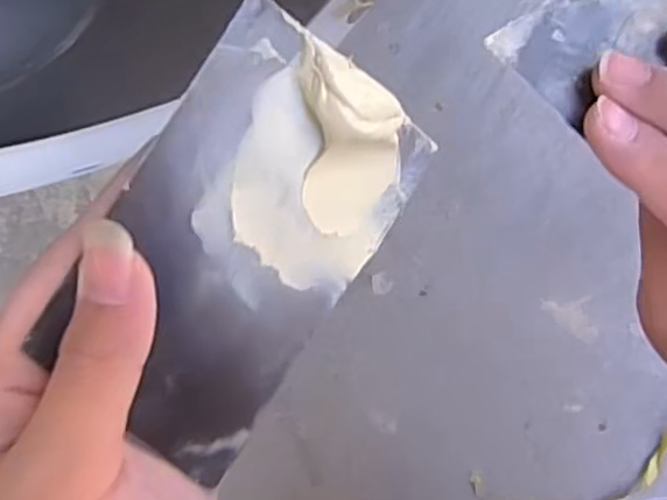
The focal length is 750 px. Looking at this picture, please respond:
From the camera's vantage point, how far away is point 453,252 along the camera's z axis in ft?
1.93

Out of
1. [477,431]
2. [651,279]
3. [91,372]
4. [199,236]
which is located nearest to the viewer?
[91,372]

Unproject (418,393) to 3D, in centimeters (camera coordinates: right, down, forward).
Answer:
(6.6, 11.3, 57.8)

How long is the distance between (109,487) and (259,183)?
8.7cm

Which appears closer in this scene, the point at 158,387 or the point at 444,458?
the point at 158,387

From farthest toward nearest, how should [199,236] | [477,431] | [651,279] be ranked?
[477,431] > [651,279] > [199,236]

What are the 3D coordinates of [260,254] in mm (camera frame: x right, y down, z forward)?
(-21, 1, 213)

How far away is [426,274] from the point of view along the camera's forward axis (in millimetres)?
587

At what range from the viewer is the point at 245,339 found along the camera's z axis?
0.22 m

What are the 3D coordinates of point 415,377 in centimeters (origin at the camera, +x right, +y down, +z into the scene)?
(6.5, 10.0, 58.0)

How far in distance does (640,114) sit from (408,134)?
0.07m

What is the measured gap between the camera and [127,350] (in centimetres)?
18.5

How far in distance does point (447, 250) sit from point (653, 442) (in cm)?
21.9

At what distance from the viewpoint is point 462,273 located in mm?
582

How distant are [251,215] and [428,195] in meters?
0.41

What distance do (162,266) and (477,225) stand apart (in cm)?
41.8

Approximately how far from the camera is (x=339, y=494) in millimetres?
581

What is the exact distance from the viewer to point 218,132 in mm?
197

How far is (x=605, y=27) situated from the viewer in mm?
230

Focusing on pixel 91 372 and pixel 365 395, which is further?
pixel 365 395

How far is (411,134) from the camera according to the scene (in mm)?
226

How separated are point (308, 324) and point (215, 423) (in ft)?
0.14

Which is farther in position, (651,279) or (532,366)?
(532,366)
